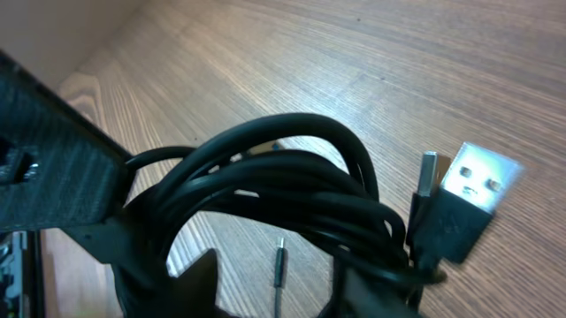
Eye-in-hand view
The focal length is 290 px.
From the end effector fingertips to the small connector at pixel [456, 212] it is 5.5cm.
